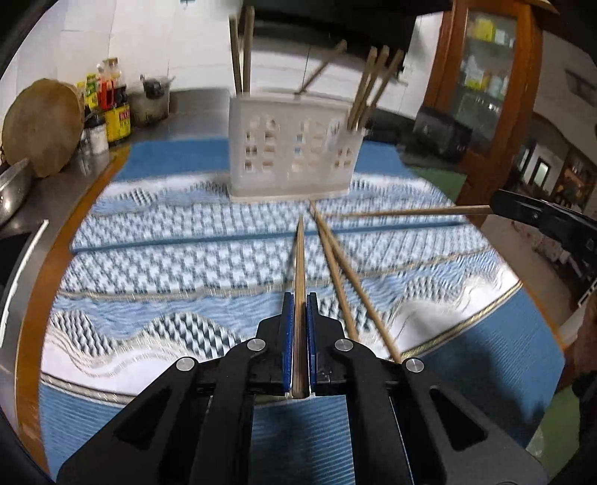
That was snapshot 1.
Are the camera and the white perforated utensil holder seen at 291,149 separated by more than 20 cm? yes
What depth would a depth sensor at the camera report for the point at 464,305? Approximately 22.4 cm.
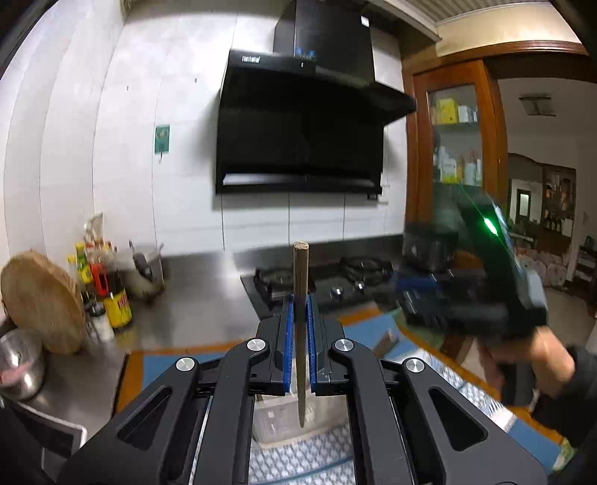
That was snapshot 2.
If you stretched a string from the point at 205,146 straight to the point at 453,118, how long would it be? My estimate is 141.1 cm.
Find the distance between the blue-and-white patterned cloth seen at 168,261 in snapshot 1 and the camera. Somewhere near 20.6 cm.
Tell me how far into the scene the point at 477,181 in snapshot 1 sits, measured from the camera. 97.5 cm, roughly.
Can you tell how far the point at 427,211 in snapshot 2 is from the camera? Approximately 134.6 cm.
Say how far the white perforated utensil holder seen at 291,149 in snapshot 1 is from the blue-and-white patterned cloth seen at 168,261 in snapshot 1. Best guess: 19.6 cm.
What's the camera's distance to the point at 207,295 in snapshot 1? Approximately 19.0 cm.
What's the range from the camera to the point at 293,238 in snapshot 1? Roughly 26.5 cm.
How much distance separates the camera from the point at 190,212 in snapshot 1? The point at 190,212 in snapshot 1 sits about 26.7 cm away.
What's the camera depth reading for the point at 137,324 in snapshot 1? Depth: 15.0 cm.
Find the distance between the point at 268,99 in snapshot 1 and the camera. 22.0 cm or so.
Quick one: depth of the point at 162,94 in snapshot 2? It's 75.0 cm away.
